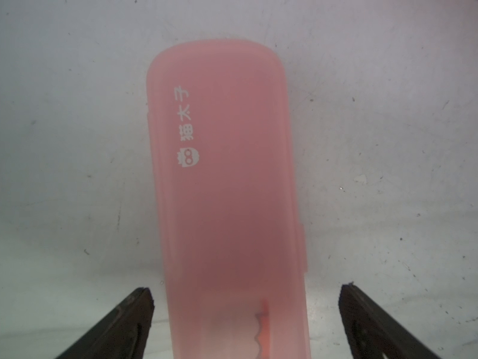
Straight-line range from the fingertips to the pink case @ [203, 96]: 10 centimetres.
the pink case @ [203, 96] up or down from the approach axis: Up.
